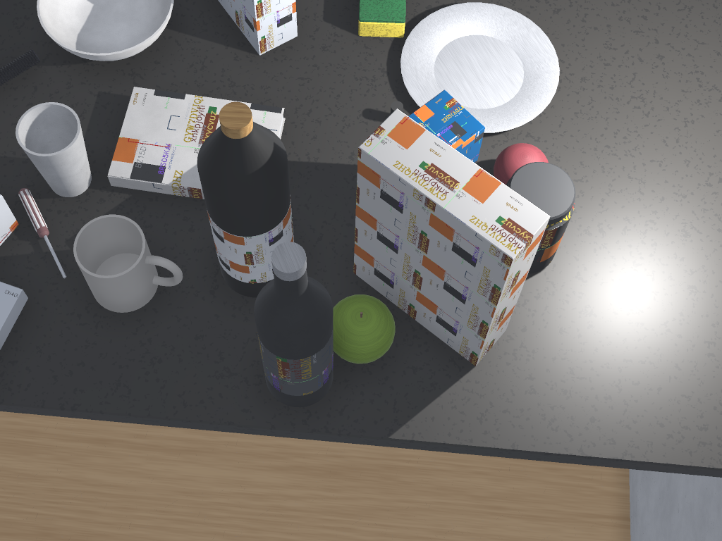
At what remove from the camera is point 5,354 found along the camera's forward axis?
3.890 ft

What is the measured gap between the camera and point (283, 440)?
6.362 ft

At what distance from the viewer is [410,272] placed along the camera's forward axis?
44.12 inches

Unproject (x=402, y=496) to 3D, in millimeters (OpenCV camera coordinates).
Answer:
(74, 407, 1900)

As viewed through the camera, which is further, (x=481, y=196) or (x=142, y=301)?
(x=142, y=301)

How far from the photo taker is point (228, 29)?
54.55 inches

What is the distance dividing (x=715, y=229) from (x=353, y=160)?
17.57 inches

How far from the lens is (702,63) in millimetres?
1379

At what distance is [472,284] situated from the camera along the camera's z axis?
103.8 centimetres

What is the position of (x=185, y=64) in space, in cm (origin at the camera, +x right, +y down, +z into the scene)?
(-22.6, -26.6, 136.0)

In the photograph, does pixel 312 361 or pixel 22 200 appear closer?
pixel 312 361

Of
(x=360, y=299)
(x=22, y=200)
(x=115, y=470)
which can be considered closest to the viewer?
(x=360, y=299)

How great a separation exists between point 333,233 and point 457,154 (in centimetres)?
30.7

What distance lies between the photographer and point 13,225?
1.245m

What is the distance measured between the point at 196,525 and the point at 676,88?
1103 mm

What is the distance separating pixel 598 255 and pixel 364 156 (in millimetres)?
394

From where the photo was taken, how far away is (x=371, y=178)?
40.05 inches

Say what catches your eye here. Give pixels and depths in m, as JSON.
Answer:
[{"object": "bottle", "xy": [245, 197], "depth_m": 1.011}, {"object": "cup", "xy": [52, 137], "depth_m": 1.243}]
